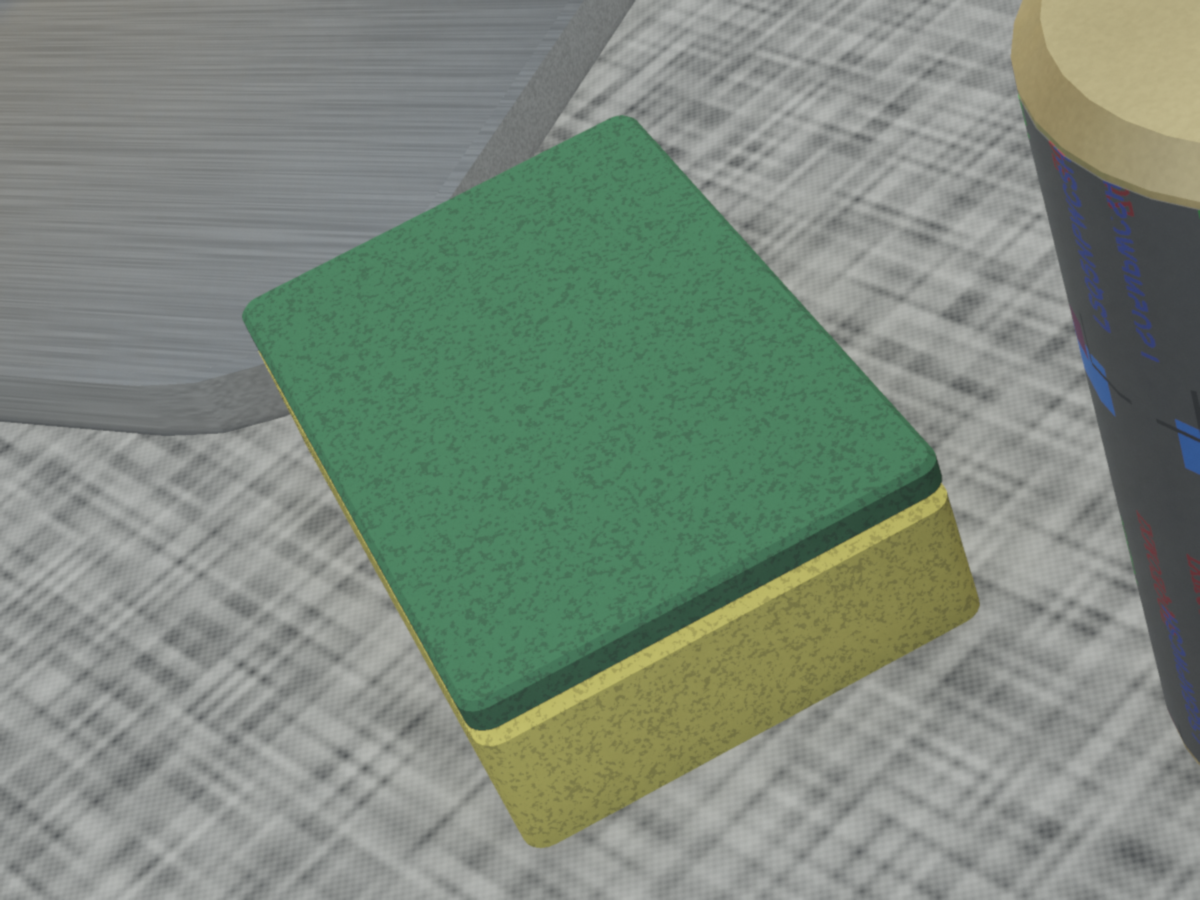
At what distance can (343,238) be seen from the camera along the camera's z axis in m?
0.491

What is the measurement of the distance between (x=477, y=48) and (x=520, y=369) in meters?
0.146

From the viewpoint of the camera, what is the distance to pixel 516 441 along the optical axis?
0.385 metres

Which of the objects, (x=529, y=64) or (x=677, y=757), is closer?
(x=677, y=757)

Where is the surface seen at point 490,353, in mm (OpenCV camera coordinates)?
(-17, -15, 403)

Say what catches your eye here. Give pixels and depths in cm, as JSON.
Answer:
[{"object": "sponge", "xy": [610, 474], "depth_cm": 37.3}]

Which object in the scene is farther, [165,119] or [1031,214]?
[165,119]

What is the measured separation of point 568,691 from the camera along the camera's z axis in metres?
0.354

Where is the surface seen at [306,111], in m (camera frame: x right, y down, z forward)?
(-0.059, -0.068, 0.529)

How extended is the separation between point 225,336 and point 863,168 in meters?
0.119

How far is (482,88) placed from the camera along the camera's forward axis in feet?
1.690

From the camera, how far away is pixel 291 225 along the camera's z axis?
500 millimetres

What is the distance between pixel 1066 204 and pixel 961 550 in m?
0.095

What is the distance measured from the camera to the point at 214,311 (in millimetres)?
486

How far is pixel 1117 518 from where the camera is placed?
0.382m

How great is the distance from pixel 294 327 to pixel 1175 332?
0.183m

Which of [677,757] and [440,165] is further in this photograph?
[440,165]

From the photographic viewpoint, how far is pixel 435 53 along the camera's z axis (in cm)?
53.0
